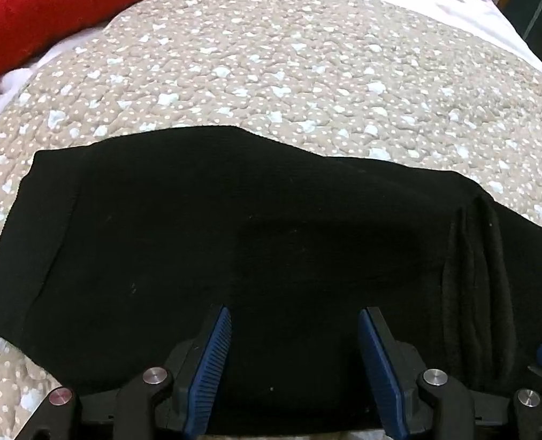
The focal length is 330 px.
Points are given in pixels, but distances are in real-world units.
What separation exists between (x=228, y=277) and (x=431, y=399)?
99 mm

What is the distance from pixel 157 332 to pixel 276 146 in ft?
0.34

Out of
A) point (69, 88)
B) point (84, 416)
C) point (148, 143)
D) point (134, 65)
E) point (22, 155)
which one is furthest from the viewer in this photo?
point (134, 65)

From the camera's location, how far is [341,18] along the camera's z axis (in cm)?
37.1

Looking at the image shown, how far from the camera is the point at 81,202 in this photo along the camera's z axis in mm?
151

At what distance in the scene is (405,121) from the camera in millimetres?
263

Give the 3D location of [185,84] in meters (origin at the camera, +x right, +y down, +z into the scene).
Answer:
(-0.073, -0.116, 0.258)

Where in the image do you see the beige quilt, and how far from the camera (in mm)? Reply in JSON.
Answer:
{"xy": [297, 64], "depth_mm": 296}

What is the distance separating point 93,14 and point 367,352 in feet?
1.49

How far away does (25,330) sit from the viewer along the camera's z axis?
117 mm

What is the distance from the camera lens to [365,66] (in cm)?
30.7

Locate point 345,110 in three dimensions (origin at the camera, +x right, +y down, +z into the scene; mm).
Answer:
(61, -92, 260)

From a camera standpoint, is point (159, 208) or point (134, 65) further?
point (134, 65)

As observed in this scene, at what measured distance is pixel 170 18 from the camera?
347 mm

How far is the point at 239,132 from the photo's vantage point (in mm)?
161

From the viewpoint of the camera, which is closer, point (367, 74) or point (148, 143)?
point (148, 143)

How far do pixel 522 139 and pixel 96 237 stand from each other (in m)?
0.42

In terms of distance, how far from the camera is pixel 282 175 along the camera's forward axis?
157 millimetres
